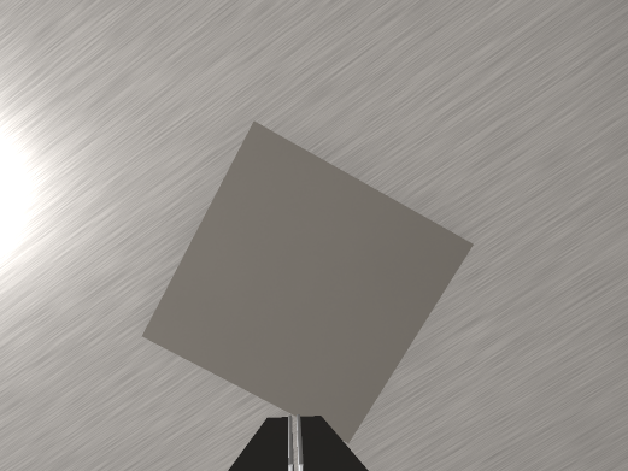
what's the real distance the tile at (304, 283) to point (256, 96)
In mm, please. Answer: Approximately 63 mm.
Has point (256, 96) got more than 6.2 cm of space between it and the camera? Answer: Yes
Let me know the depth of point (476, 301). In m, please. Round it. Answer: Somewhere near 0.16 m.
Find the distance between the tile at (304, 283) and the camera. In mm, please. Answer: The depth is 153 mm.
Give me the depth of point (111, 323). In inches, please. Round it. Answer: About 6 in.
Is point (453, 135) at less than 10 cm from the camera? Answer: No
